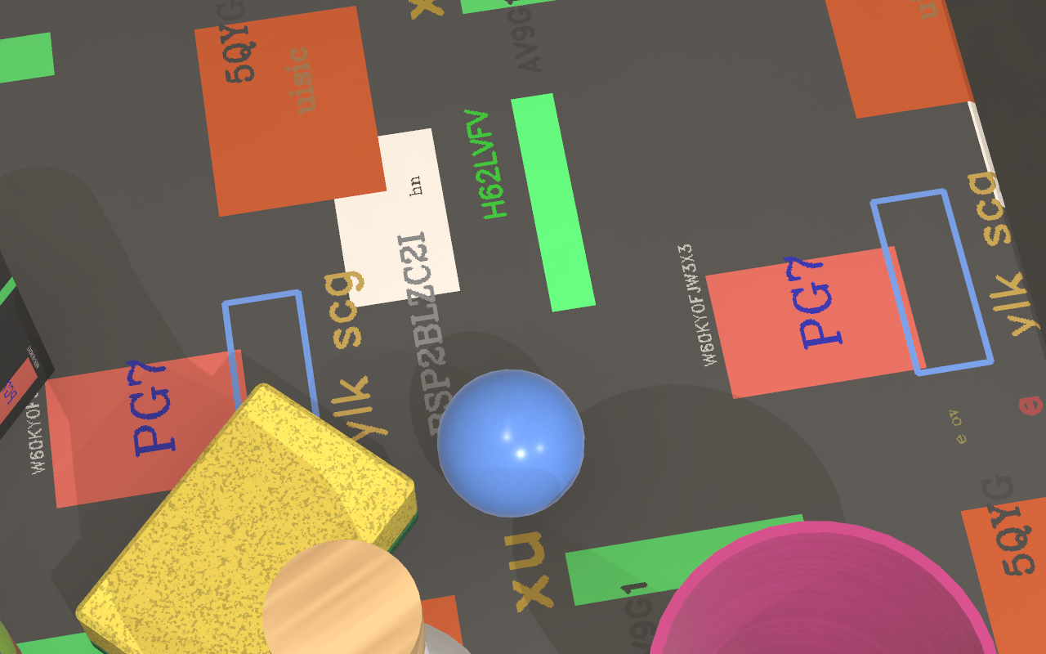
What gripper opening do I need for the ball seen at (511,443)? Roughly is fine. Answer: 4 cm
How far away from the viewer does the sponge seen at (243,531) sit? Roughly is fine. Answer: 66 cm
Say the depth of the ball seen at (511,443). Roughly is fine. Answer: 66 cm
